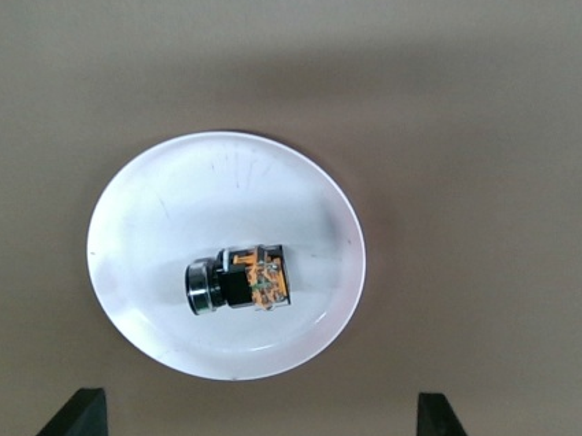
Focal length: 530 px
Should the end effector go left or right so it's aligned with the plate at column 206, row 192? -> I'm going with left.
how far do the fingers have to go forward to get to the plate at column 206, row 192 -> 19.5 cm or so.
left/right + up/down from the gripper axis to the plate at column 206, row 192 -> Move the gripper 5.1 cm left and 5.1 cm up.
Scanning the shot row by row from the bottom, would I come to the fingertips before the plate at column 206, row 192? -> Yes.
